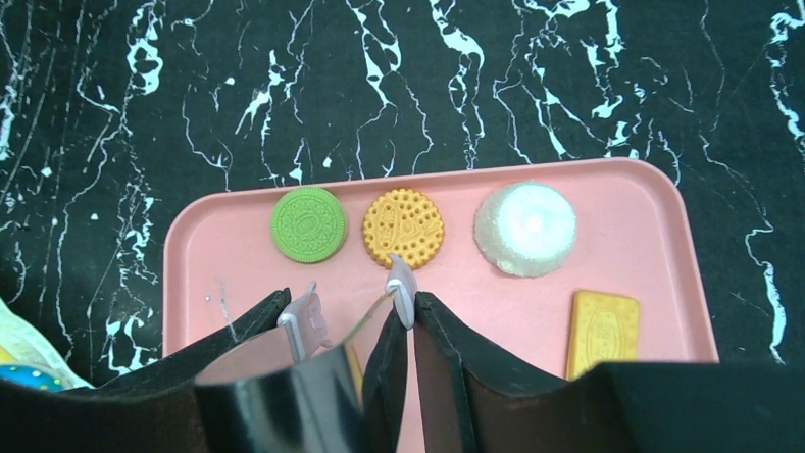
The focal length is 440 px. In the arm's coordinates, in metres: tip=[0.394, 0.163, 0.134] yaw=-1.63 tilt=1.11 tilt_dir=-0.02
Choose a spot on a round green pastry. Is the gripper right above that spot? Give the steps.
Round green pastry: at (307, 219)
Going straight down, the gripper lands at: (374, 324)
Offset right in the picture: about -0.038 m
Offset up in the picture: about 0.061 m
Picture right, in the arm's axes = (cos(yaw), sin(yaw)) = (cos(-1.63), sin(-1.63)) = (-0.059, -0.998)
Picture up, in the arm's axes = (-sin(yaw), cos(yaw)) = (0.998, -0.059)
Move = offset right * picture right + offset up * picture up = -0.038 * (-0.059, -0.998) + 0.061 * (0.998, -0.059) = (0.063, 0.034) m
Goal = tip + move = (0.394, 0.163) + (0.063, 0.034) = (0.457, 0.197) m
Distance to move = sqrt(0.063^2 + 0.034^2) = 0.072 m
Lined up (within 0.02 m)? 0.072 >= 0.02, so no
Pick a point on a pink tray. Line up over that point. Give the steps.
Pink tray: at (632, 259)
Going straight down, the gripper lands at: (374, 324)
Offset right in the picture: about 0.153 m
Offset up in the picture: about 0.036 m
Picture right, in the arm's axes = (cos(yaw), sin(yaw)) = (cos(-1.63), sin(-1.63)) = (-0.059, -0.998)
Picture up, in the arm's axes = (-sin(yaw), cos(yaw)) = (0.998, -0.059)
Move = offset right * picture right + offset up * picture up = 0.153 * (-0.059, -0.998) + 0.036 * (0.998, -0.059) = (0.027, -0.155) m
Goal = tip + move = (0.394, 0.163) + (0.027, -0.155) = (0.421, 0.008) m
Distance to move = sqrt(0.027^2 + (-0.155)^2) = 0.157 m
Lined up before the move (within 0.02 m)? 0.157 >= 0.02, so no
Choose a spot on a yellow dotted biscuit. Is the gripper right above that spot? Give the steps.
Yellow dotted biscuit: at (403, 224)
Going straight down, the gripper lands at: (374, 324)
Offset right in the picture: about 0.019 m
Offset up in the picture: about 0.057 m
Picture right, in the arm's axes = (cos(yaw), sin(yaw)) = (cos(-1.63), sin(-1.63)) = (-0.059, -0.998)
Picture up, in the arm's axes = (-sin(yaw), cos(yaw)) = (0.998, -0.059)
Move = offset right * picture right + offset up * picture up = 0.019 * (-0.059, -0.998) + 0.057 * (0.998, -0.059) = (0.056, -0.022) m
Goal = tip + move = (0.394, 0.163) + (0.056, -0.022) = (0.450, 0.141) m
Distance to move = sqrt(0.056^2 + (-0.022)^2) = 0.060 m
Lined up (within 0.02 m)? 0.060 >= 0.02, so no
